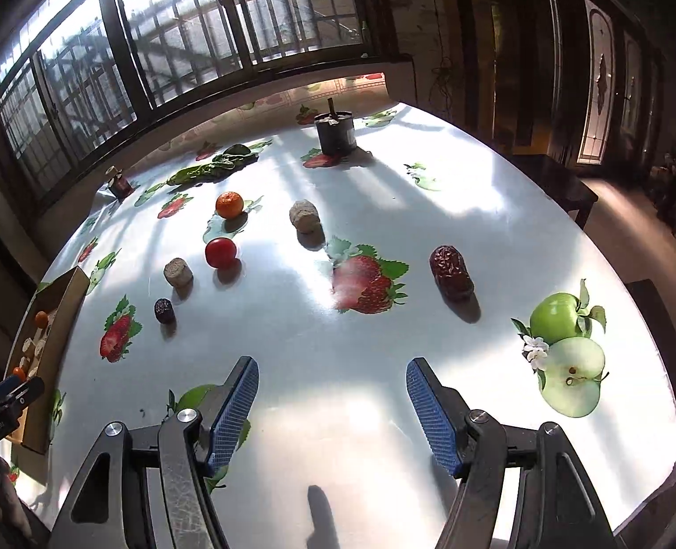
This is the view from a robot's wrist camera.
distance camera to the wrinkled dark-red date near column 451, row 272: 17 cm
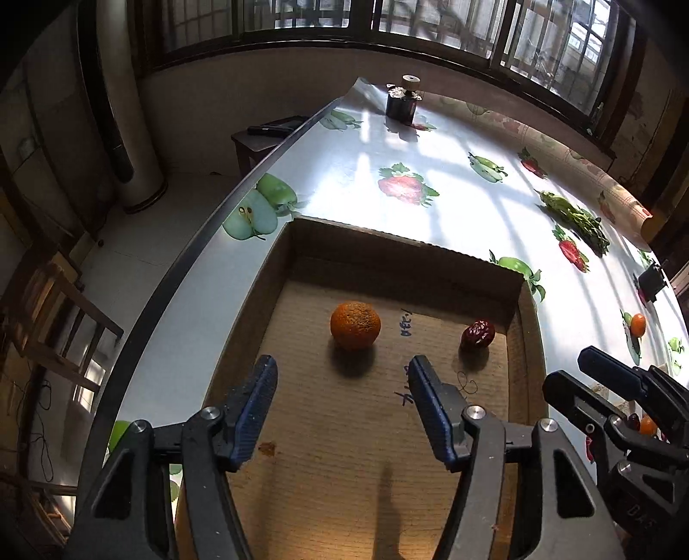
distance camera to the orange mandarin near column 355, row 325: 16 cm
